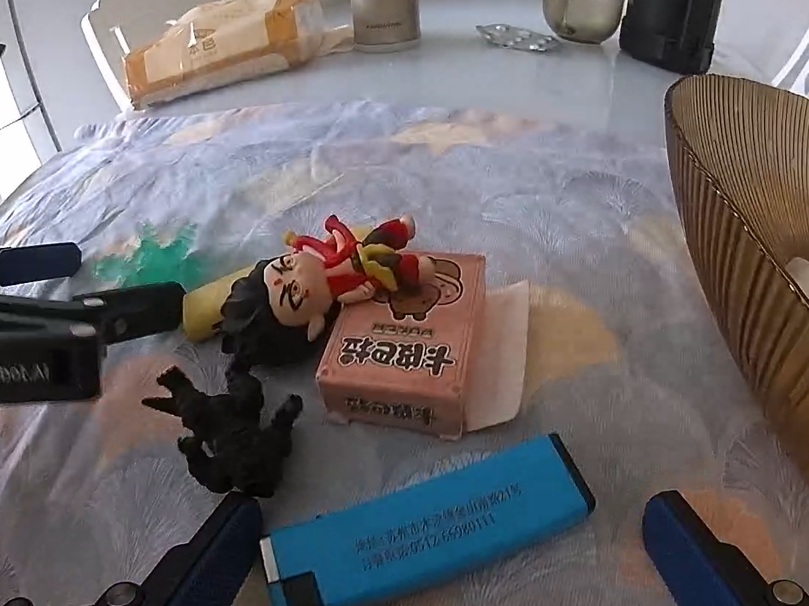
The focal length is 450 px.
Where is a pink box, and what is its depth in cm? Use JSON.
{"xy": [395, 365], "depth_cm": 11.8}
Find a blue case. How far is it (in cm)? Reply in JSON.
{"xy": [419, 537], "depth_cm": 9.9}
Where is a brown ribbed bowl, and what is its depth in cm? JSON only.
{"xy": [756, 154], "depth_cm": 16.7}
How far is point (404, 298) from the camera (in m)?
0.132
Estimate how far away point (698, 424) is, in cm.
12.7
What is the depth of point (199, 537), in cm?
8.4
